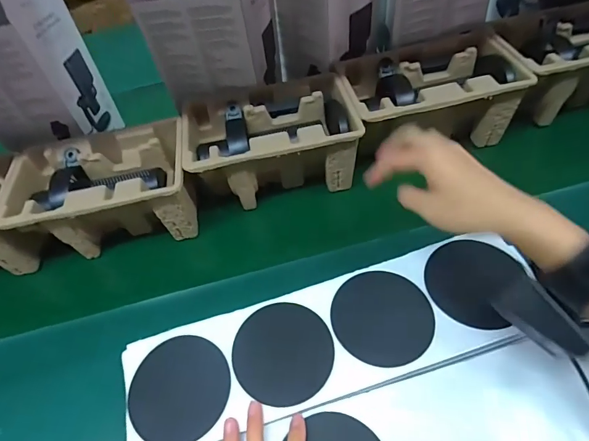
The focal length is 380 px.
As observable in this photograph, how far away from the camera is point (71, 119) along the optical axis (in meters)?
0.563

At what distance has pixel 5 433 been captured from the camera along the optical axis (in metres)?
0.390

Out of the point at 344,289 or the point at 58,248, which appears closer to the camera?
the point at 344,289

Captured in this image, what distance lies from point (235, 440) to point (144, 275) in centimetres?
34.8

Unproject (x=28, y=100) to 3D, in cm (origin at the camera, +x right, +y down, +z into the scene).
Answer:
(-39.5, -17.8, 54.5)

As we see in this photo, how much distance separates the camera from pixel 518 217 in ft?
0.966

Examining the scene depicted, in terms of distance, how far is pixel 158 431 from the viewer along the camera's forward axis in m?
0.327

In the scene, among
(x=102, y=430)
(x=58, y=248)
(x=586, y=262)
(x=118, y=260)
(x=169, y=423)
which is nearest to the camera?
(x=586, y=262)

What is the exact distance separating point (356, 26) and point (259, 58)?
6.09 inches

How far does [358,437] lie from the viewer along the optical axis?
31.8 cm

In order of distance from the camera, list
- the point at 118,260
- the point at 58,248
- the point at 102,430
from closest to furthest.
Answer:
the point at 102,430, the point at 58,248, the point at 118,260

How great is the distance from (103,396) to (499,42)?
67.4cm

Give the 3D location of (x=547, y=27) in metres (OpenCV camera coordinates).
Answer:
(0.356, -0.272, 0.549)

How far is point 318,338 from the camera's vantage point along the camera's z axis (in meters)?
0.360

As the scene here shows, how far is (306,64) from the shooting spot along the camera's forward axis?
23.71 inches

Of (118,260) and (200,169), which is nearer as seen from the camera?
(200,169)

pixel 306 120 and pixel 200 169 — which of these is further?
pixel 306 120

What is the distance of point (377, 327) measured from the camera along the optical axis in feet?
1.193

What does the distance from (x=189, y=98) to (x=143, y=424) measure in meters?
0.435

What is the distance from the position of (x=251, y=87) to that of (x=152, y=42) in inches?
5.86

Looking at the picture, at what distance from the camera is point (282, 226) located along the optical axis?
0.580 m

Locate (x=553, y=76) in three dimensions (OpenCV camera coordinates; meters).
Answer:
(0.339, -0.190, 0.512)

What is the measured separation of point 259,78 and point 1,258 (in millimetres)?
423
